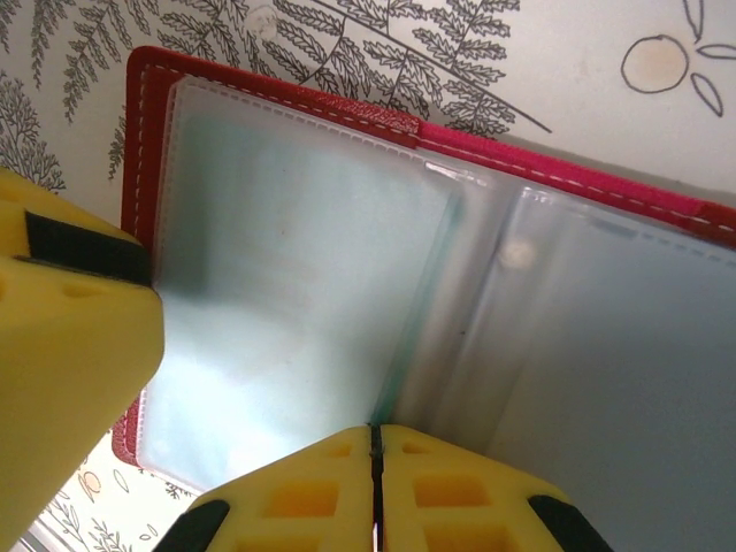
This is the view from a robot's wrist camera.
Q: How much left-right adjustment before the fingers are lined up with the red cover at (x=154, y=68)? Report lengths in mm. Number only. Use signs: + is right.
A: -43
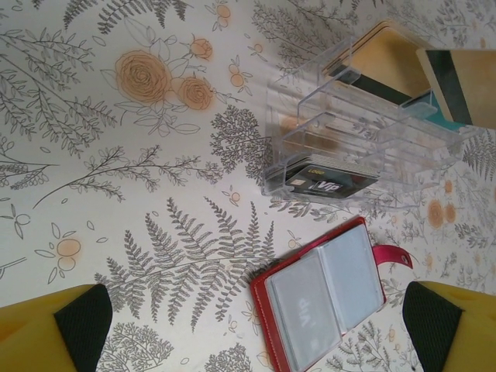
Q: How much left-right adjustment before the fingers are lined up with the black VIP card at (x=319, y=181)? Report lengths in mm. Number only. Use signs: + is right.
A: 57
